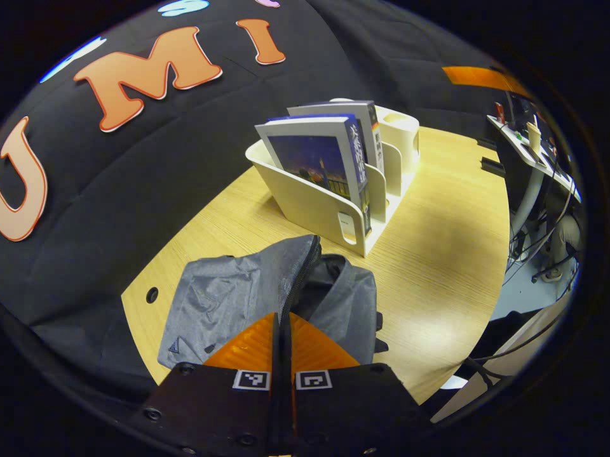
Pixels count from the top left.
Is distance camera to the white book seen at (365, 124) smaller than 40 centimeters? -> Yes.
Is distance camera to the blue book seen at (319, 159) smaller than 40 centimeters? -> Yes.
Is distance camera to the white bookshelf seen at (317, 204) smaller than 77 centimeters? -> Yes.
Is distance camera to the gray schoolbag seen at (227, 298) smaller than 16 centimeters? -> No.
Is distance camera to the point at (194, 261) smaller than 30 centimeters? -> No.
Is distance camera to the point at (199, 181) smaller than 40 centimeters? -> No.
